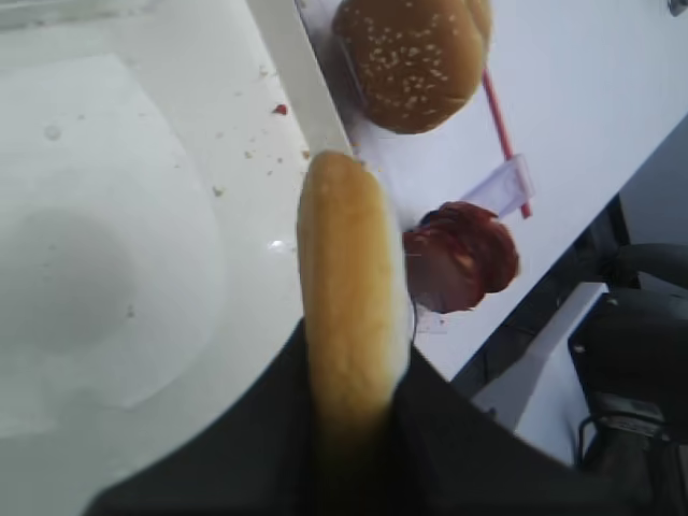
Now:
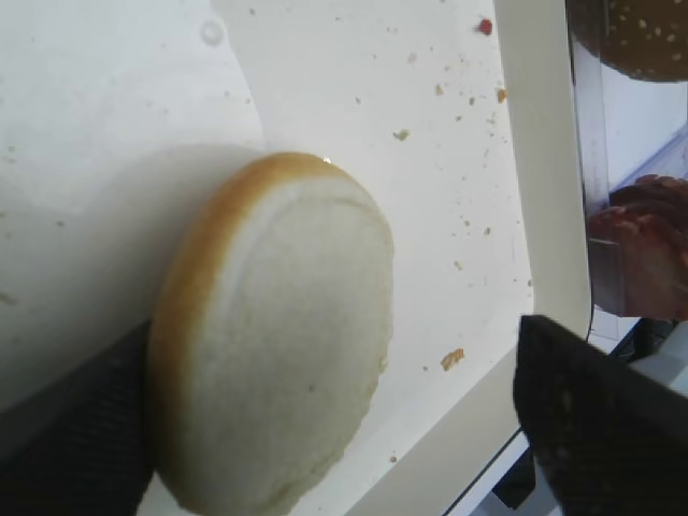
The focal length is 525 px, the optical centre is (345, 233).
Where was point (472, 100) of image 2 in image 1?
[280, 159]
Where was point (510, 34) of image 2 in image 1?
[303, 111]
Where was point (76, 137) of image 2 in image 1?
out of view
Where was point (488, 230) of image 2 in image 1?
hidden
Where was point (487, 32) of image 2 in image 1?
[284, 112]
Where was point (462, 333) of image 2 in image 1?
hidden
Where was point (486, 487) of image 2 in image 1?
hidden
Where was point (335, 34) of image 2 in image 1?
[151, 126]
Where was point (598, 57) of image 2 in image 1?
[371, 121]
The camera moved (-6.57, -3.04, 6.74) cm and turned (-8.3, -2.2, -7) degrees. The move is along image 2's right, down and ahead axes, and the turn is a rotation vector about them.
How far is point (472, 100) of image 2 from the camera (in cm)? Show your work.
Same point in image 1: (280, 159)
Lens distortion: small
With the camera's turn undone = (280, 159) rotated by (8.3, 2.2, 7) degrees = (313, 73)
Disparity in x = 313 - 472 = -159 px
Pixels from centre = 313 - 345 = -32 px
Depth = (focal length * move right - pixels from centre * move ahead) / disparity = (525 * (-6.57) - (-32) * 6.74) / (-159) = (-3449.25 - (-215.68)) / (-159) = -3233.57 / (-159) = 20.3 cm
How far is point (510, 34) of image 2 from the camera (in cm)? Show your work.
Same point in image 1: (303, 111)
Lens distortion: small
With the camera's turn undone = (303, 111) rotated by (8.3, 2.2, 7) degrees = (342, 25)
Disparity in x = 342 - 510 = -168 px
Pixels from centre = 342 - 345 = -3 px
Depth = (focal length * move right - pixels from centre * move ahead) / disparity = (525 * (-6.57) - (-3) * 6.74) / (-168) = (-3449.25 - (-20.22)) / (-168) = -3429.03 / (-168) = 20.4 cm
